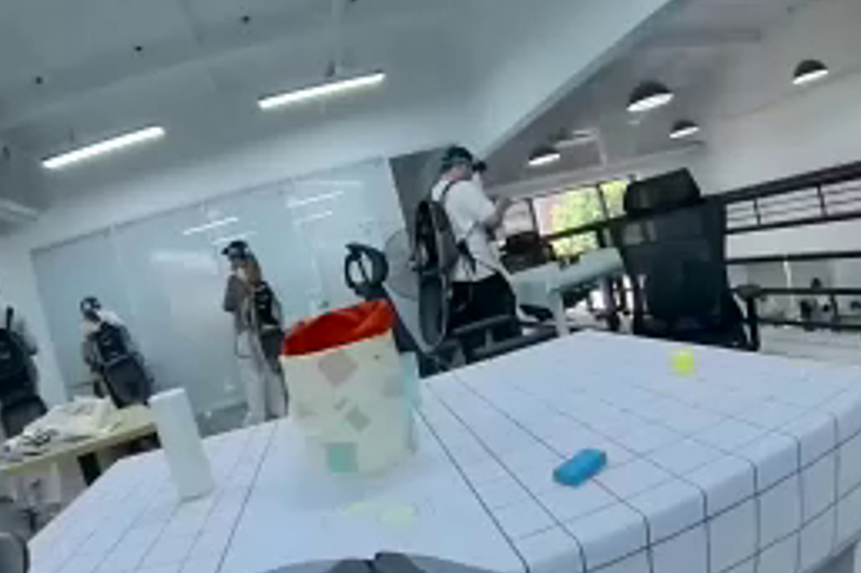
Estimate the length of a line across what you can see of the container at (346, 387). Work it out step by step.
True size ≈ 16.5 cm
Edge pixels: (291, 398), (404, 383)
Size in the image = √((404 − 291)² + (398 − 383)²) = 114 px
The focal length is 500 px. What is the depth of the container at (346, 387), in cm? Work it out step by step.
Depth = focal length × true size ÷ size in the image = 500 × 16.5 ÷ 114 = 72.4 cm
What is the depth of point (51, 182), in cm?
527.3
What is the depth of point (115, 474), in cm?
100.1
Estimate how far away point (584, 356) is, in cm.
100.0
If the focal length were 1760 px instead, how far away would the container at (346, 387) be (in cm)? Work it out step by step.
Depth = focal length × true size ÷ size in the image = 1760 × 16.5 ÷ 114 = 254.7 cm
